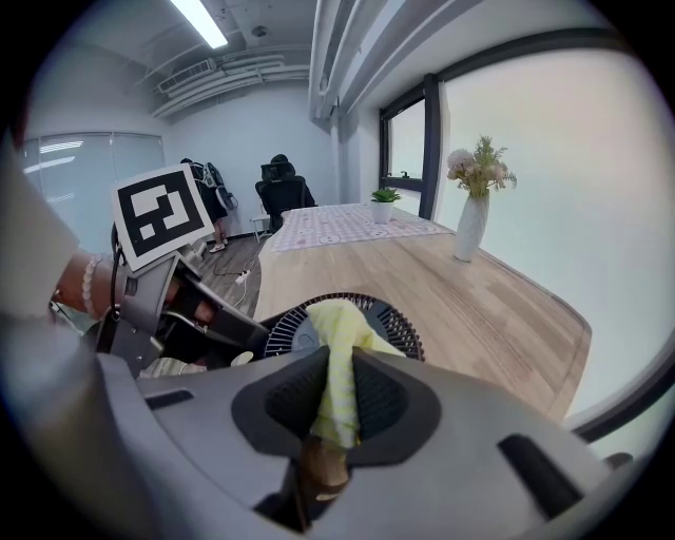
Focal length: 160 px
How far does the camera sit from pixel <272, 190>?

1.476 m

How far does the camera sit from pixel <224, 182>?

2.393 m

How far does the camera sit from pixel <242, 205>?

2.676 m

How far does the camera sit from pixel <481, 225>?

0.324 m

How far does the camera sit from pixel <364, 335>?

0.114 m

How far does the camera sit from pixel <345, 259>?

0.434 m

